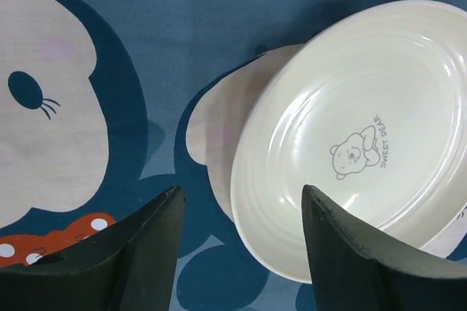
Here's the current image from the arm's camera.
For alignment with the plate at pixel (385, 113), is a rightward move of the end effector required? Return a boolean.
True
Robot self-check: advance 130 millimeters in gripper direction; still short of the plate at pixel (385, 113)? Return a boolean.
False
